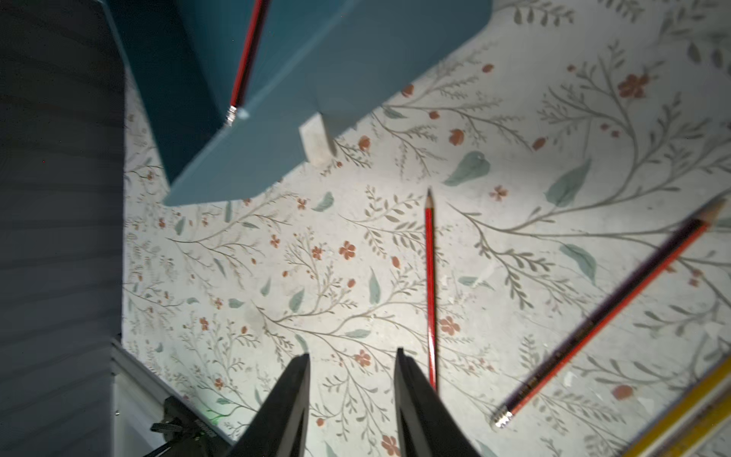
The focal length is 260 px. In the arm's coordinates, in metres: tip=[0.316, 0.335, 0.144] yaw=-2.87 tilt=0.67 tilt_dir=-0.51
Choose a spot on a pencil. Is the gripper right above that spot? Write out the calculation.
Pencil: pixel (613, 305)
Where the gripper would land: (432, 291)
Offset right in the picture ≈ 0.107 m
Offset up in the picture ≈ 0.004 m
Picture right, in the arm's axes = (cos(yaw), sin(yaw)) = (cos(-2.87), sin(-2.87)) = (-0.963, -0.268)
Picture up, in the arm's axes = (-sin(yaw), cos(yaw)) = (0.268, -0.963)
Move = offset right × picture right + offset up × picture up = 0.107 × (-0.963, -0.268) + 0.004 × (0.268, -0.963) = (-0.102, -0.033) m
Goal = tip + move = (0.316, 0.335) + (-0.102, -0.033) = (0.214, 0.302) m
Distance to move = √((-0.102)² + (-0.033)²) = 0.107 m
Lined up (within 0.02 m)? 0.107 ≥ 0.02, so no
